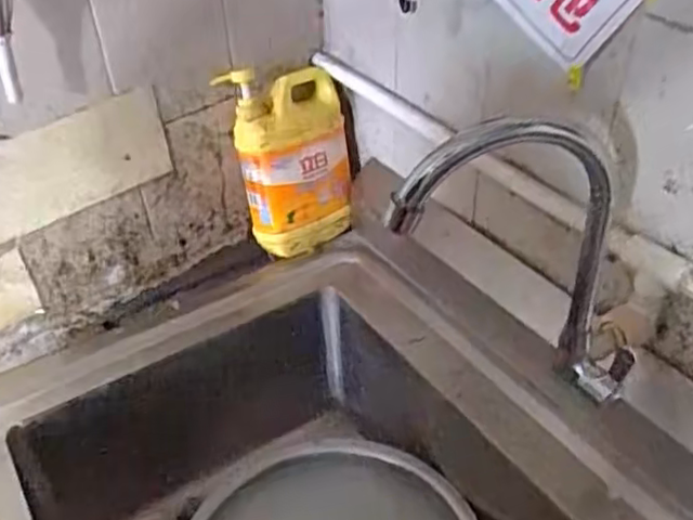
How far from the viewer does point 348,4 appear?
0.894 metres

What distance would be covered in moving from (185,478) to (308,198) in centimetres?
39.1

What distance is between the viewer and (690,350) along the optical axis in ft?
2.025

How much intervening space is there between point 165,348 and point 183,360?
0.027 meters

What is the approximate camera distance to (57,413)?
2.671ft

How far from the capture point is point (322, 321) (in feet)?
2.993

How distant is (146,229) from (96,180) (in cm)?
10.2

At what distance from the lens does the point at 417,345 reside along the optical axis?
2.757ft

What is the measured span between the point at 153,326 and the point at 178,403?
102 millimetres

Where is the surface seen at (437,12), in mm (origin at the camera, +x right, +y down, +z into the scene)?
(93, -252, 727)

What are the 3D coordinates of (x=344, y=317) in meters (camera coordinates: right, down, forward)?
(-0.002, 0.073, 0.901)

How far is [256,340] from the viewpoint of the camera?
2.982ft

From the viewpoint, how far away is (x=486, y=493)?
831 mm

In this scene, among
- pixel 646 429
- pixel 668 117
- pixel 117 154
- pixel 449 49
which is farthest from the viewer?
pixel 117 154

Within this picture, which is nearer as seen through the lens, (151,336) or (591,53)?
(591,53)

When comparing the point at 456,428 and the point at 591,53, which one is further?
the point at 456,428

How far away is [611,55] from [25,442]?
2.304 feet

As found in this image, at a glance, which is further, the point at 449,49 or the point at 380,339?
the point at 380,339

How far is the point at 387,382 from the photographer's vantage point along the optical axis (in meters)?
0.895

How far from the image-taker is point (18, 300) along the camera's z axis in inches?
33.27

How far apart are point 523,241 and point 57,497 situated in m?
0.607

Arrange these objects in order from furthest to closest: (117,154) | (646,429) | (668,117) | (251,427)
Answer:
(251,427), (117,154), (646,429), (668,117)

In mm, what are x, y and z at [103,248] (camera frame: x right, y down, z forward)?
(-304, -14, 900)
